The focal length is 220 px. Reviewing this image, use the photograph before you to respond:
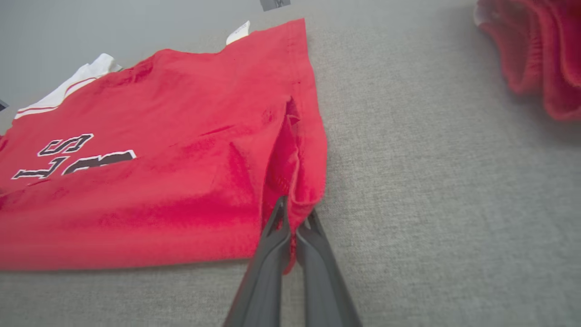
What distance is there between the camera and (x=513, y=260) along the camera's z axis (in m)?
0.094

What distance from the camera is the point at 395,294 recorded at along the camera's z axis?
9.9 centimetres

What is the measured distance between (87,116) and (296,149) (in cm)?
24.6

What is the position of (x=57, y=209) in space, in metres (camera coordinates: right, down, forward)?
(-0.161, 0.021, 0.149)

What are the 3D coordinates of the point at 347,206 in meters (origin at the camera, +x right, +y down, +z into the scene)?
(0.031, 0.015, 0.121)

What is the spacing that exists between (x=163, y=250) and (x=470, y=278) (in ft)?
0.509

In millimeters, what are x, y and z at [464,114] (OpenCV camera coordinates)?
(107, -40, 135)

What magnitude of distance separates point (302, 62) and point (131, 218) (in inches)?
6.65

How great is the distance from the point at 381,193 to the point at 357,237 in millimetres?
28

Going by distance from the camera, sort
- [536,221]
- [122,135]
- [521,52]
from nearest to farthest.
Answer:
1. [536,221]
2. [521,52]
3. [122,135]

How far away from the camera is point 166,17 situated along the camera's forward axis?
56.9 centimetres

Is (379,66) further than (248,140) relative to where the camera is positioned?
Yes

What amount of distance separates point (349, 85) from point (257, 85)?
0.235 ft

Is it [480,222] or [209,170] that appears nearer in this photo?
[480,222]

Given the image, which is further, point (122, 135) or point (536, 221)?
point (122, 135)

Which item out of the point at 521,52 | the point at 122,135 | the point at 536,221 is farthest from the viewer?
the point at 122,135

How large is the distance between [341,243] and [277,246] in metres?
0.050

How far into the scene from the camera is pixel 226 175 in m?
0.130

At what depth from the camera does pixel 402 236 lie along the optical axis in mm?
109

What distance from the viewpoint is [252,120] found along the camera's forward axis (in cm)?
15.9

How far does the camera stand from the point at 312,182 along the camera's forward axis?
0.379ft

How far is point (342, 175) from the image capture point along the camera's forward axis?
131 millimetres

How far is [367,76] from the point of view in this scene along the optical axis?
0.170 metres
